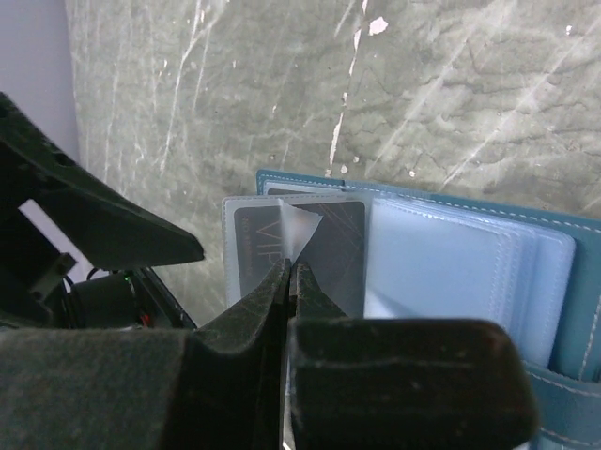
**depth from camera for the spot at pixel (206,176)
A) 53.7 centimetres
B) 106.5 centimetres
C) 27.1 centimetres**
C

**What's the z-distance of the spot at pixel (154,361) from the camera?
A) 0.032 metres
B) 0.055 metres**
A

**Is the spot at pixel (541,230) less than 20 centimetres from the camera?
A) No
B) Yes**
B

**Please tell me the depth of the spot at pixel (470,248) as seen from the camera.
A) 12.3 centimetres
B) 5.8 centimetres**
A

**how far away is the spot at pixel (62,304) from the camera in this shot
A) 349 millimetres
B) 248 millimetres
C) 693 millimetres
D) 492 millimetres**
A

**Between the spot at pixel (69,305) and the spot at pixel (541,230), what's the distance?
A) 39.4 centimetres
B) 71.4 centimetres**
A

